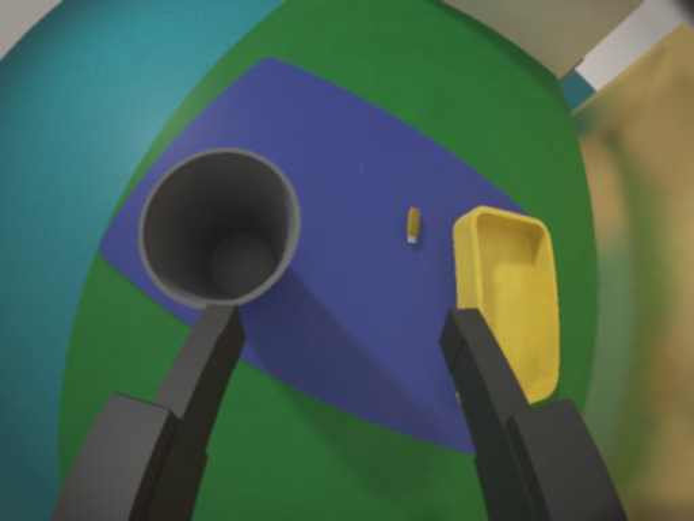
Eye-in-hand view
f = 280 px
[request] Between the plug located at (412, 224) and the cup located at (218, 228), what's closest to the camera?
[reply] cup
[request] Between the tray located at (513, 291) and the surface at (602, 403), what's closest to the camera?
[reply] tray located at (513, 291)
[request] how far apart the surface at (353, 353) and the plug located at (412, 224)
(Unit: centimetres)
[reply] 12.9
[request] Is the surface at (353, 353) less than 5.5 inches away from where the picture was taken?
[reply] No.
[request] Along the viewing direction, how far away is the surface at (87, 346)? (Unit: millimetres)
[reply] 170
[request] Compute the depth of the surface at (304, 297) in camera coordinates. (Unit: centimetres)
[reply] 22.7
